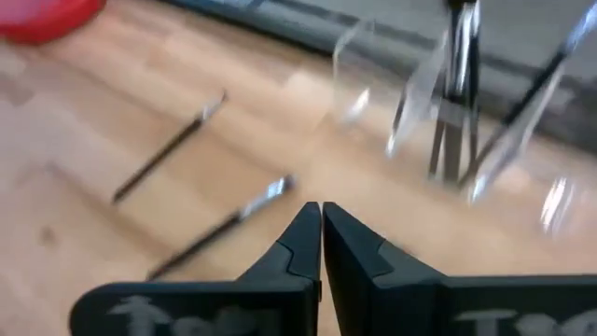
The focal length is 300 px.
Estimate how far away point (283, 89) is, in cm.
30.1
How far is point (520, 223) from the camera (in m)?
0.21
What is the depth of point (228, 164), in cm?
26.4
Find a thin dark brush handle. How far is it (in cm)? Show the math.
Pixel: (140, 175)
Edge pixels: (112, 201), (202, 117)
Size in pixels = sqrt((202 - 112)^2 + (201 - 117)^2) = 123 px
True size ≈ 10.8 cm
Distance = focal length * true size / size in pixels = 300 * 10.8 / 123 = 26.3 cm
